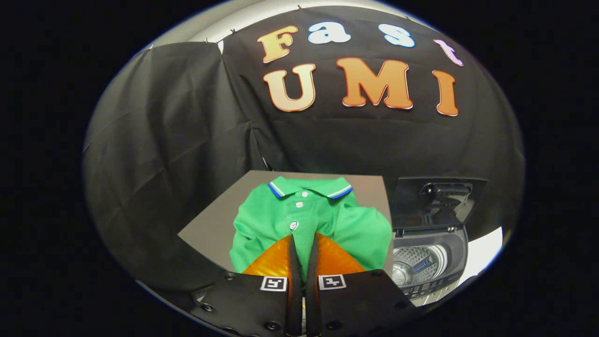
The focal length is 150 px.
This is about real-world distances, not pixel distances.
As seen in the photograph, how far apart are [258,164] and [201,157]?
1.551 feet

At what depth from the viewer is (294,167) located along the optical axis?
116.3 centimetres

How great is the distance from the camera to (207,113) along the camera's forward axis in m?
0.71

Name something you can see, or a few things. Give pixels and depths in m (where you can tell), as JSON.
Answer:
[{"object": "bench", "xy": [210, 230], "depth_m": 0.266}, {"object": "washing machine", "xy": [428, 262]}, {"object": "green polo shirt", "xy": [306, 220]}]

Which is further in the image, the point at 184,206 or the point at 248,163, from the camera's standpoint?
the point at 248,163

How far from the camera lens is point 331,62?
58.4 centimetres

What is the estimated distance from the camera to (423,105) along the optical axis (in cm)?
53.2

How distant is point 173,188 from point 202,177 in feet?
0.68

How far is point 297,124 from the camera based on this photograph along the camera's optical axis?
912 millimetres

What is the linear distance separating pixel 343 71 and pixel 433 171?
841 millimetres

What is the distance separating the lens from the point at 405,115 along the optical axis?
615 millimetres

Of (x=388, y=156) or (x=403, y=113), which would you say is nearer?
(x=403, y=113)

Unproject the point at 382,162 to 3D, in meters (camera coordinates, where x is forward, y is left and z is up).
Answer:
(0.824, -0.469, 0.087)

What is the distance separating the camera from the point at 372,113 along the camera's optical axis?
689 millimetres

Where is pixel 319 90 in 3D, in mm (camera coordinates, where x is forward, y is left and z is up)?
(718, -92, 530)

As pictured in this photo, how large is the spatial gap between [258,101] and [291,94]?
0.895ft

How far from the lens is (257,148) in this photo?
111.3cm

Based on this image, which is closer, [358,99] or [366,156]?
[358,99]
